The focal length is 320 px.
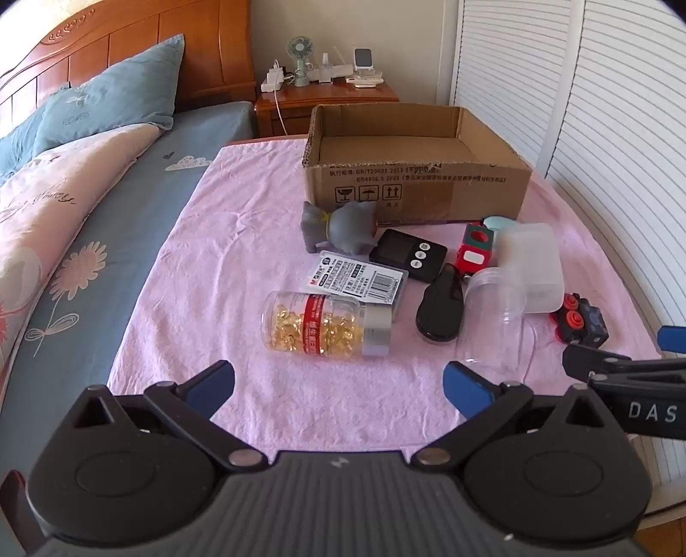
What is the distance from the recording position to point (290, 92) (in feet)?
3.194

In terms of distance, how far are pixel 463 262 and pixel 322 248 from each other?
0.142 meters

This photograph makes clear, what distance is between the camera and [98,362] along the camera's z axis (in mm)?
326

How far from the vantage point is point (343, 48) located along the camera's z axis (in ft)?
3.491

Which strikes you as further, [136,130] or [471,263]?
[136,130]

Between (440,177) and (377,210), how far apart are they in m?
0.076

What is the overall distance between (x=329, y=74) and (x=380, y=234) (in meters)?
1.032

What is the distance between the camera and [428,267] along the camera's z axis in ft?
0.972

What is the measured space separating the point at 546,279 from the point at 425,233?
14.6 cm

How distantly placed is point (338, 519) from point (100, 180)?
2.721ft

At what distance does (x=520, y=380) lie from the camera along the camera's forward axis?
8.70 inches

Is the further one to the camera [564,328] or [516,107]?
[516,107]

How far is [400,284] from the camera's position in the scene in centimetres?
28.1

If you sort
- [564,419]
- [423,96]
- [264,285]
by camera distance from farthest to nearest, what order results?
1. [423,96]
2. [264,285]
3. [564,419]

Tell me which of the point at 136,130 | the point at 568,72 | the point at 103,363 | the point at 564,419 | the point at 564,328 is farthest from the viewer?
the point at 136,130

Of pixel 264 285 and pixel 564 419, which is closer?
pixel 564 419

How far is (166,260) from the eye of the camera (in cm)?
33.0

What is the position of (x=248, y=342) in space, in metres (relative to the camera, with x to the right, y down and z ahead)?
(-0.077, 0.045, 0.258)

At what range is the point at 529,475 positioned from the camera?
47mm

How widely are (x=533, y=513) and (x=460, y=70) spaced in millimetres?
1483

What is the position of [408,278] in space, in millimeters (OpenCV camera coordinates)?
(65, -9, 298)

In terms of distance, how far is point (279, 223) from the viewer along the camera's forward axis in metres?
0.361

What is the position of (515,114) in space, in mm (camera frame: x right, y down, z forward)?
(542, -535, 772)
